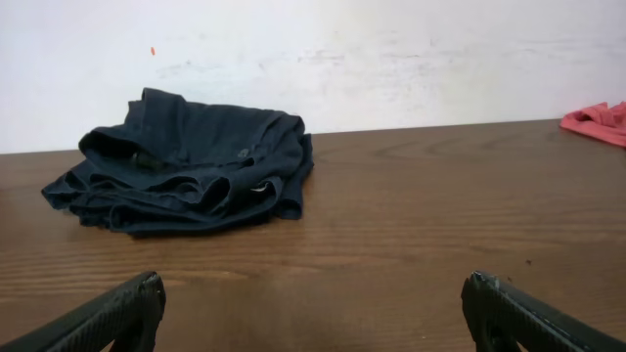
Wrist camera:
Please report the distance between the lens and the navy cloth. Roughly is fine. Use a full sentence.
From the lens, the navy cloth is about 348 millimeters away.
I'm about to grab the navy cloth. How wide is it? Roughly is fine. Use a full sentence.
The physical width of the navy cloth comes out to 258 millimeters.
